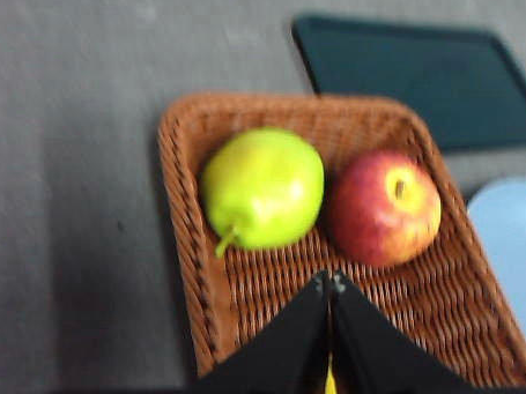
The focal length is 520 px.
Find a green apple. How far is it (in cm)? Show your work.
Position in the image: (260, 184)
Endpoints: (201, 198), (323, 178)
Span in pixels = √((323 - 201)² + (198 - 178)²) = 124 px
Physical span ≈ 7.4 cm
Distance = focal length × physical span / span in pixels = 520 × 7.4 / 124 = 31.0 cm
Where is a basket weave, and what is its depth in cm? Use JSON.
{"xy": [441, 297], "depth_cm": 35.8}
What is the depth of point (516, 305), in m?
0.422
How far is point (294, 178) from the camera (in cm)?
30.3
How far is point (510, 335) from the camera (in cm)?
32.4
